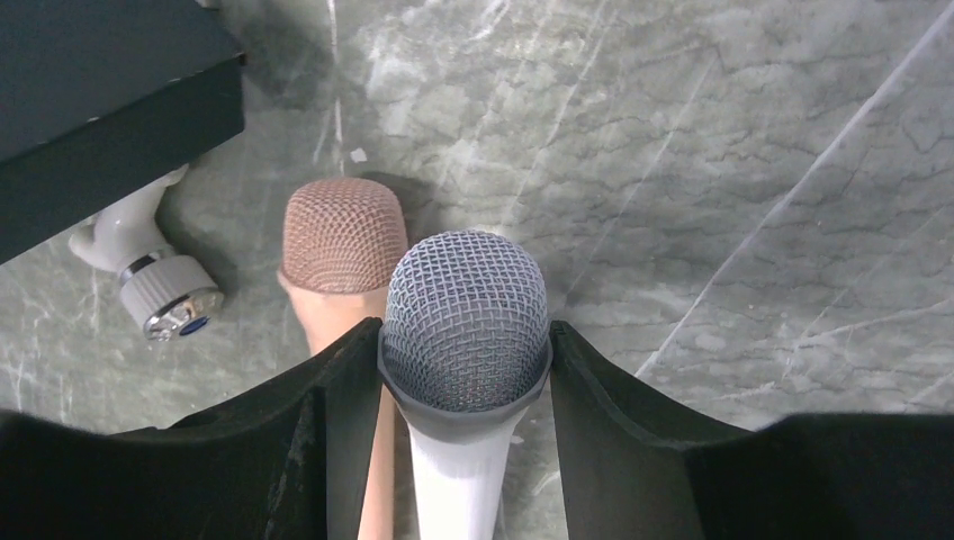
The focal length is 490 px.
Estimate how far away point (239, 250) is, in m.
0.240
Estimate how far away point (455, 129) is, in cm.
17.9
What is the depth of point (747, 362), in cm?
17.3
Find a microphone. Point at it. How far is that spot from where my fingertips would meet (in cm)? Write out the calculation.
Where the fingertips would meet: pixel (467, 329), depth: about 14.9 cm
Microphone: pixel (465, 351), depth: about 12.1 cm
Forward = object depth - fingertip depth = 12.1 - 14.9 = -2.8 cm
Right of the fingertips: about 0.1 cm
Down from the fingertips: about 0.2 cm
Straight-line distance = sqrt(forward^2 + right^2 + down^2) = sqrt((-2.8)^2 + 0.1^2 + 0.2^2) = 2.8 cm
